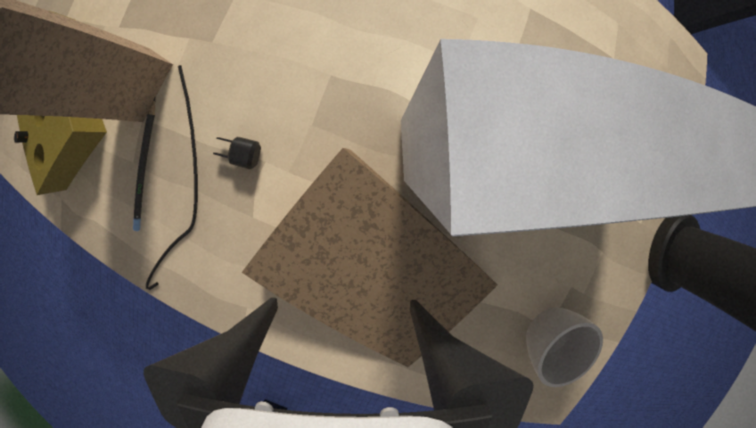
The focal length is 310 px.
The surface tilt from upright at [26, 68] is 0 deg.
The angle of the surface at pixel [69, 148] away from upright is 0 deg.
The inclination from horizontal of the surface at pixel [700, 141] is 0 deg.
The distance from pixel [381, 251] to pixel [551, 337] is 15.8 cm.
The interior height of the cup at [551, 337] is 4.1 cm.
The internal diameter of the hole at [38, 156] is 2.9 cm.
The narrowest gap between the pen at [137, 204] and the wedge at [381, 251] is 13.8 cm.
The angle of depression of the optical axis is 80 deg.
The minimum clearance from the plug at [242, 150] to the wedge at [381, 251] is 4.9 cm.
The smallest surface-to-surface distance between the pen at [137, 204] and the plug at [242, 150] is 8.1 cm.
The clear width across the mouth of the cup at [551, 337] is 6.1 cm.
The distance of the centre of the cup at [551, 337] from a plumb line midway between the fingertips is 20.3 cm.
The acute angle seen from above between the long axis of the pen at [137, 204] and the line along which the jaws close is 76 deg.
